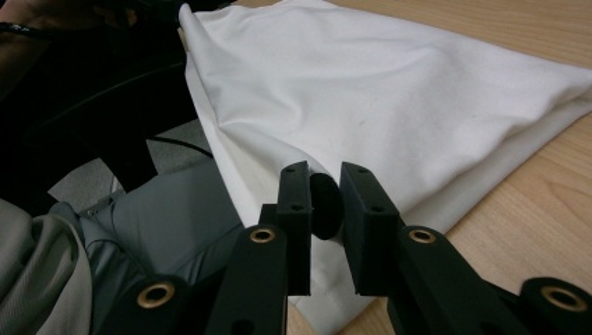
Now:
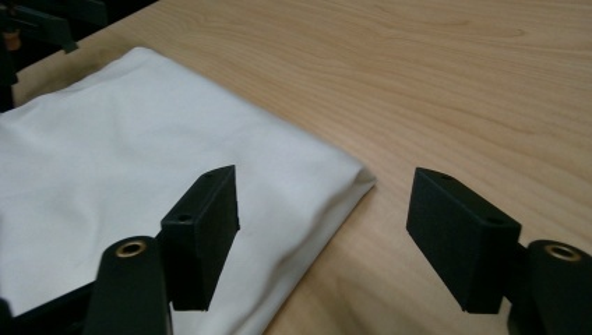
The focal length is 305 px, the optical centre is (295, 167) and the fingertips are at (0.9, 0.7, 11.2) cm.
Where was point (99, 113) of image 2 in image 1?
[282, 29]
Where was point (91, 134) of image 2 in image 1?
[276, 44]
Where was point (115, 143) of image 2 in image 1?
[300, 51]
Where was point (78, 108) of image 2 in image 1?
[263, 24]
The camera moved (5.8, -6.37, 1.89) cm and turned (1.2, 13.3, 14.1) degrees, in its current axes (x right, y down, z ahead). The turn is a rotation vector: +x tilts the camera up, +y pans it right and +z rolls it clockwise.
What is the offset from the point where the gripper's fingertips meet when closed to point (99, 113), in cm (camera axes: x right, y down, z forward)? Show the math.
In image 1: (282, 29)
Lens distortion: small
Without the rotation = (282, 29) rotated by (-1.2, -13.3, -14.1) degrees = (176, 46)
Parallax in x = 176 − 99 = 77 px
Pixels from centre = 176 − 295 = -119 px
Depth = (focal length × move right − pixels from centre × move ahead) / parallax = (305 × 5.8 − (-119) × 1.89) / 77 = (1769 − (-224.91)) / 77 = 1993.91 / 77 = 25.9 cm
Right of the camera ≈ -16.8 cm
Down from the camera ≈ -4.6 cm
Offset = (right, down, depth) − fingertips = (-16.8, -4.6, 25.9) − (0.9, 0.7, 11.2) = (-17.7, -5.3, 14.7) cm
Is that point where the fingertips would close? no
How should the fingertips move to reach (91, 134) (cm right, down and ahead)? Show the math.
In image 1: (276, 44)
Lens distortion: small
Without the rotation = (276, 44) rotated by (-1.2, -13.3, -14.1) degrees = (173, 63)
Parallax in x = 173 − 91 = 82 px
Pixels from centre = 173 − 295 = -122 px
Depth = (focal length × move right − pixels from centre × move ahead) / parallax = (305 × 5.8 − (-122) × 1.89) / 82 = (1769 − (-230.58)) / 82 = 1999.58 / 82 = 24.4 cm
Right of the camera ≈ -16.5 cm
Down from the camera ≈ -2.6 cm
Offset = (right, down, depth) − fingertips = (-16.5, -2.6, 24.4) − (0.9, 0.7, 11.2) = (-17.4, -3.3, 13.2) cm
Is that point where the fingertips would close? no
